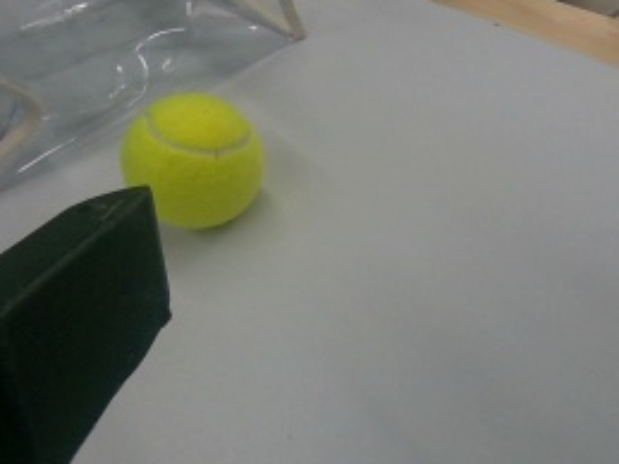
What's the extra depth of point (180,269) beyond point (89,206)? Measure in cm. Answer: 18.1
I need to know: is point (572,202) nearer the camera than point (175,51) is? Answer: Yes.
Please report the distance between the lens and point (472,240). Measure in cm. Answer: 24.7
